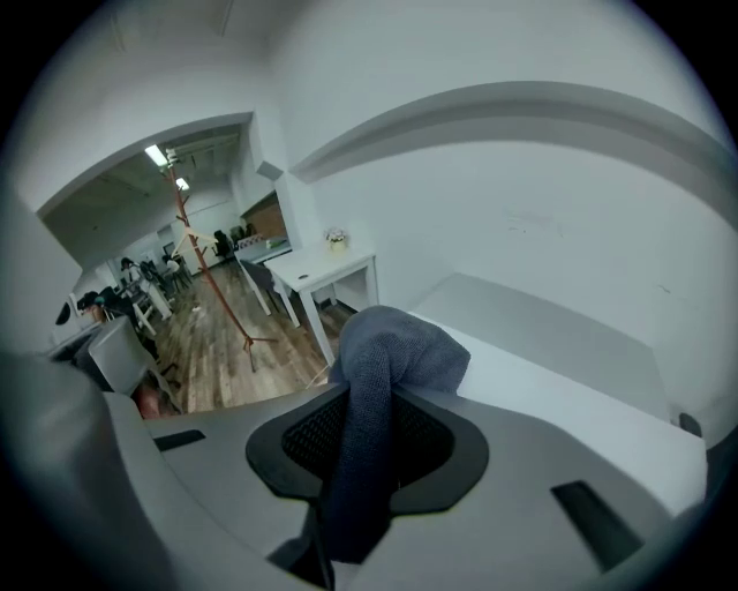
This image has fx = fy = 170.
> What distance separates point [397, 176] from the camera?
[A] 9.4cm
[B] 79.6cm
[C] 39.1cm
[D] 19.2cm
[B] 79.6cm
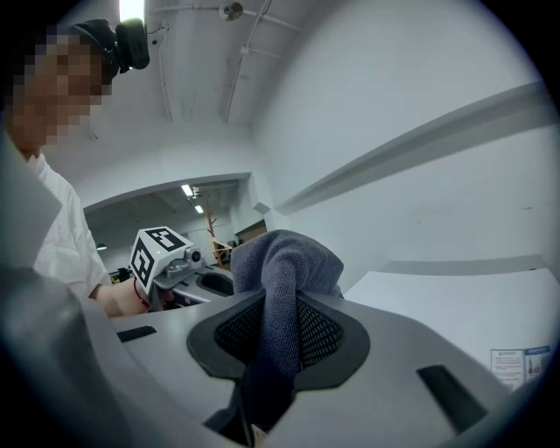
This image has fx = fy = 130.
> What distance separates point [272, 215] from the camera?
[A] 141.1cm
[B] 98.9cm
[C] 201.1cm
[C] 201.1cm
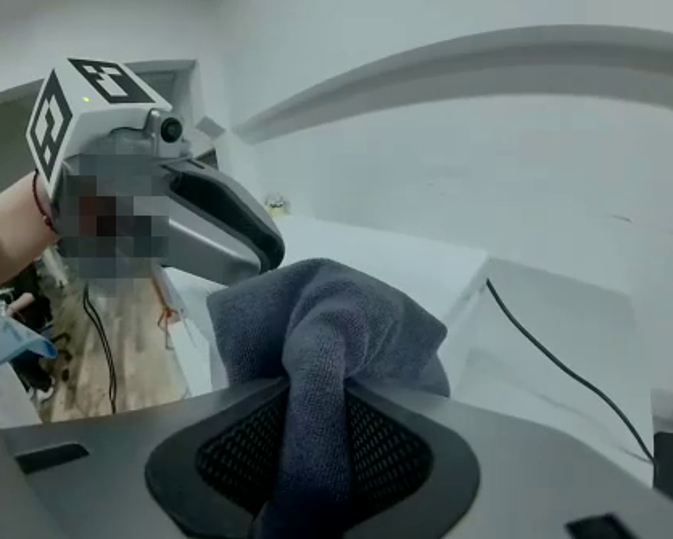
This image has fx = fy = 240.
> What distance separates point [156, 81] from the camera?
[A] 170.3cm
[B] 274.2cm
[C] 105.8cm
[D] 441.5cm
[B] 274.2cm
